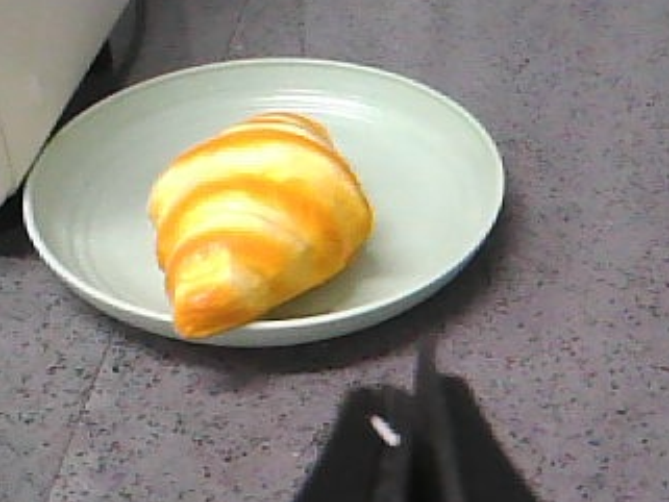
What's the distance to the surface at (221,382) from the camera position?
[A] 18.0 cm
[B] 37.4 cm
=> B
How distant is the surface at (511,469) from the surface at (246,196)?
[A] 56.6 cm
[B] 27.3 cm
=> B
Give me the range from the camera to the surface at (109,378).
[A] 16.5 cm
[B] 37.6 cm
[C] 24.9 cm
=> B
